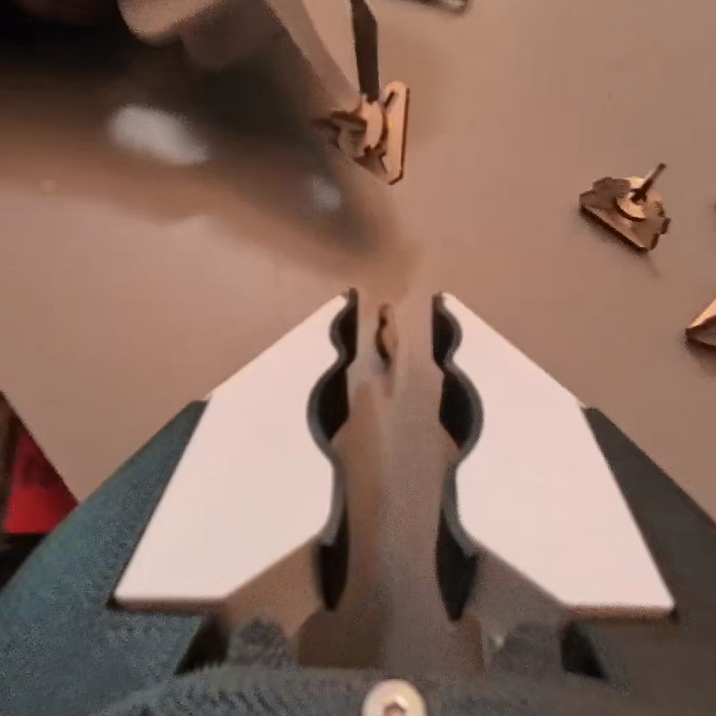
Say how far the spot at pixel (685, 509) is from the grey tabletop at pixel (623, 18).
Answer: Roughly 9.7 inches.
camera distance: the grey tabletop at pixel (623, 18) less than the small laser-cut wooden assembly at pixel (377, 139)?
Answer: no
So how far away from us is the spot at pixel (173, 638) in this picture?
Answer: The camera is 2.4 inches from the spot at pixel (173, 638).
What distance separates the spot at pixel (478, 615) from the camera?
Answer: Close to 3.0 inches.
